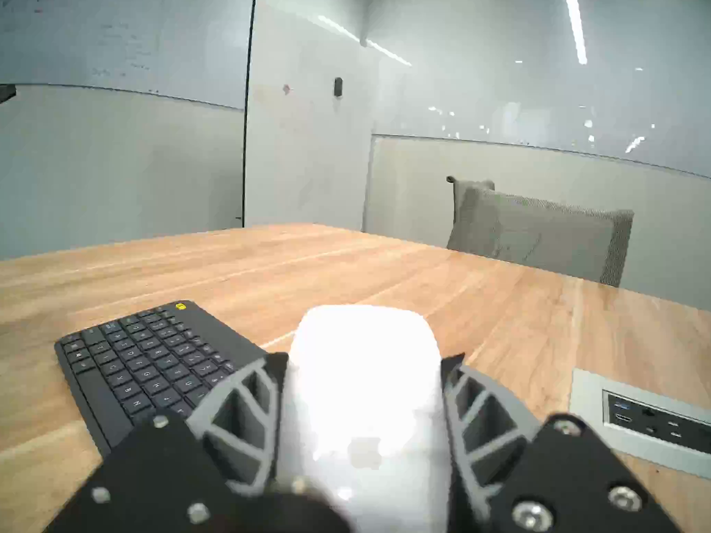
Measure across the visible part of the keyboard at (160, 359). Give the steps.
Real size ≈ 13.8 cm
Edge pixels: (75, 400), (229, 327)
Size in the image = √((229 - 75)² + (400 - 327)²) = 170 px
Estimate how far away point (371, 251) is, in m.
0.769
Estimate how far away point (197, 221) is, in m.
2.036
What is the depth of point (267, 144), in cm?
201.4
